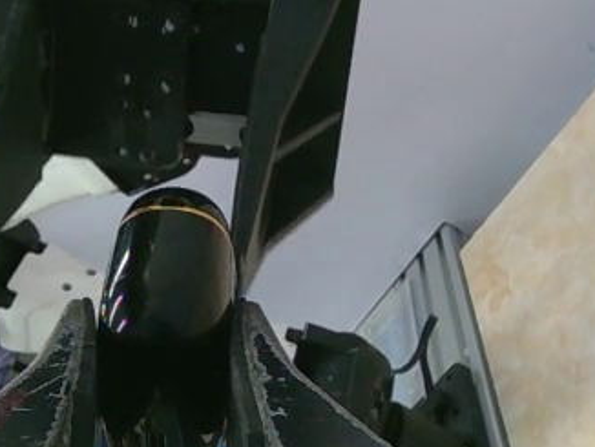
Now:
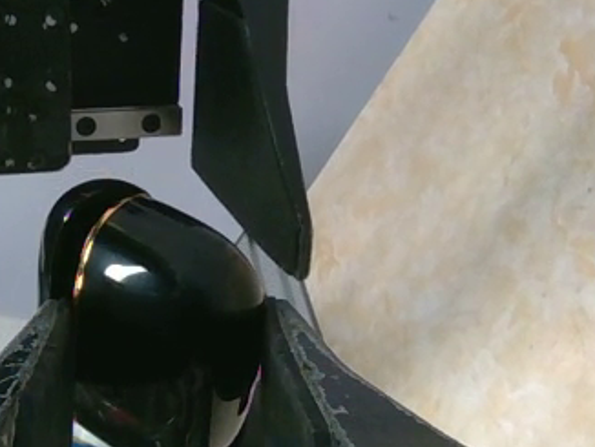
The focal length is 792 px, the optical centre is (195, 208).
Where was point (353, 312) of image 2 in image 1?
[524, 343]
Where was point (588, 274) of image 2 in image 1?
out of view
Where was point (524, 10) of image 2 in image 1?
out of view
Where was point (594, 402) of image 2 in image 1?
out of view
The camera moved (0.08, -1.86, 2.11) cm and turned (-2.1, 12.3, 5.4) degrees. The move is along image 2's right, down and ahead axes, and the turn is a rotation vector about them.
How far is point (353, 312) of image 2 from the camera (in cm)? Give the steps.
In image 1: (524, 343)
Lens distortion: small
Without the rotation = (524, 343) rotated by (2.1, -12.3, -5.4) degrees = (346, 284)
Parallax in y = 284 − 312 = -28 px
Pixels from centre = 284 − 208 = 76 px
Depth = (focal length × move down − pixels from centre × move ahead) / parallax = (792 × (-1.86) − 76 × 2.11) / (-28) = (-1473.12 − 160.36) / (-28) = -1633.48 / (-28) = 58.3 cm
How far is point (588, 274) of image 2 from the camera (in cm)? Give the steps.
In image 1: out of view, so can't triangulate
Depth ≈ 39.8 cm
